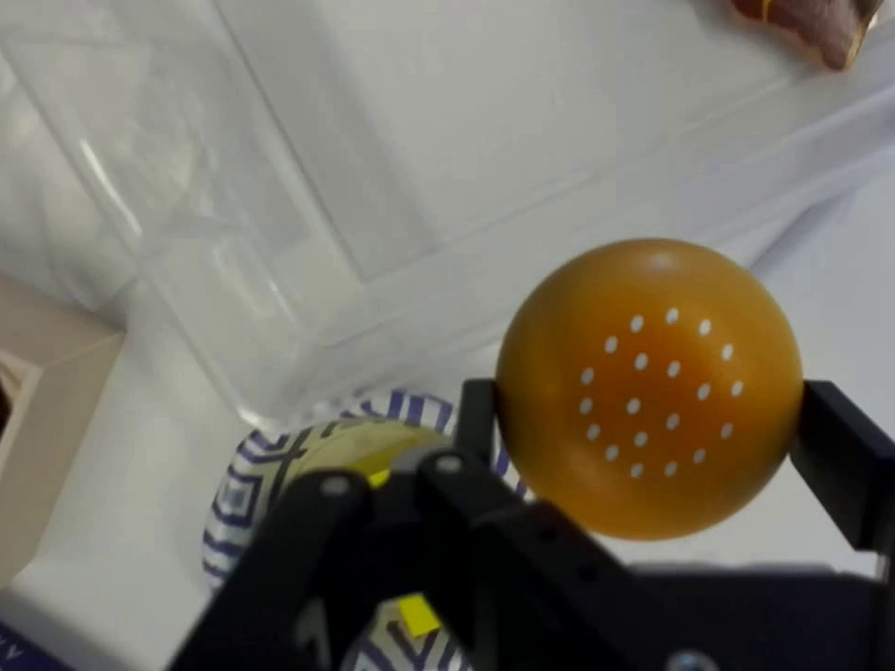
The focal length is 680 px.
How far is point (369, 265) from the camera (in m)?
0.308
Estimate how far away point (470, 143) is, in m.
0.299
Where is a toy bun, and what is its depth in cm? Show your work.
Pixel: (648, 391)
Opposite edges: (633, 239), (667, 538)
Apparent span = √((667 − 633)² + (538 − 239)²) = 301 px
Actual span ≈ 6.6 cm
Depth = focal length × actual span / apparent span = 680 × 6.6 / 301 = 14.9 cm
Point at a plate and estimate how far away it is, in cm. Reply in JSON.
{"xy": [232, 509], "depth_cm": 29.3}
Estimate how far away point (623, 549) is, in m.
0.346
